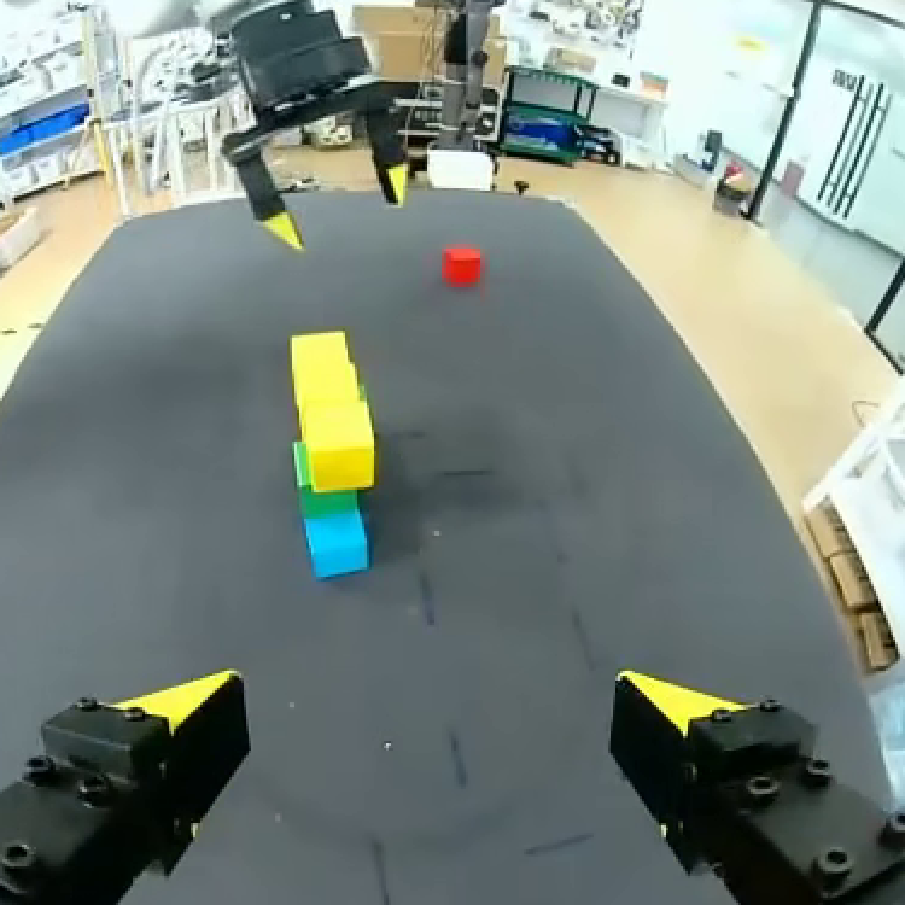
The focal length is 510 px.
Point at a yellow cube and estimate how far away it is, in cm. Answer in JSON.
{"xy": [339, 428], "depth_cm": 23.0}
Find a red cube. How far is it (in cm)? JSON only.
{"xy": [462, 259], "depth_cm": 46.3}
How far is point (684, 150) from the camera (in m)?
3.152
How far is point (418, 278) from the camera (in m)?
0.481
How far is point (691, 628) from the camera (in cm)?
28.3
